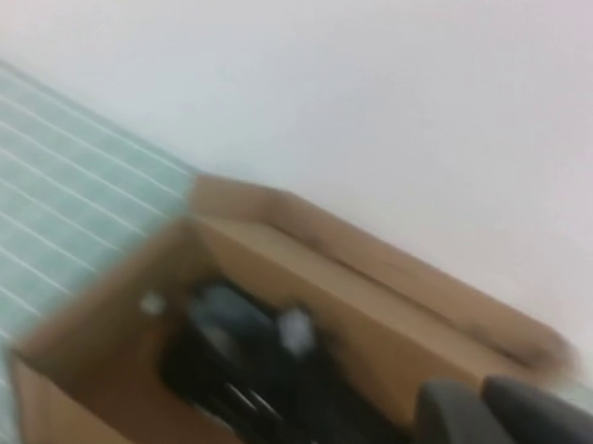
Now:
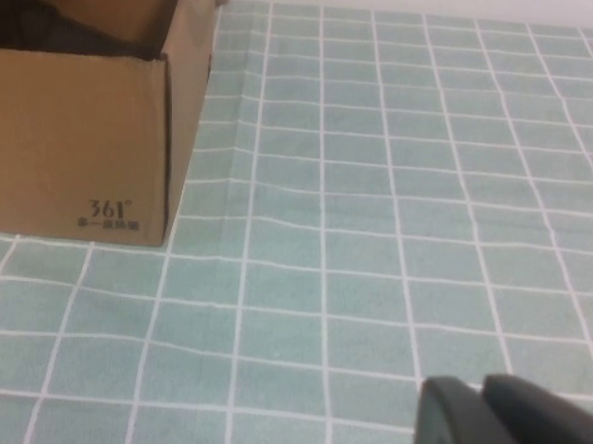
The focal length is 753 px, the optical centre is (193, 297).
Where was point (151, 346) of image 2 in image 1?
out of view
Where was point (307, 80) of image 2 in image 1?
out of view
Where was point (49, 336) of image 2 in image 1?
out of view
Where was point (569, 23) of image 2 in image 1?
out of view
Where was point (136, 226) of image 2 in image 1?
out of view
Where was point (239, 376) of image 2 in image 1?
out of view
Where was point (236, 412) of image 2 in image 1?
out of view
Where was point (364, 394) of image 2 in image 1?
out of view
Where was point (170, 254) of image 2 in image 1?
out of view
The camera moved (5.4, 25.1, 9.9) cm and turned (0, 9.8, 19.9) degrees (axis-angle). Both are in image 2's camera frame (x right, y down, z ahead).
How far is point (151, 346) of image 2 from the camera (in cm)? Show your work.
Match in image 1: out of view, so can't triangulate
Estimated depth ≈ 39.6 cm
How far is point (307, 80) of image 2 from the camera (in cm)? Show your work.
Match in image 1: out of view, so can't triangulate
Estimated depth ≈ 60.2 cm
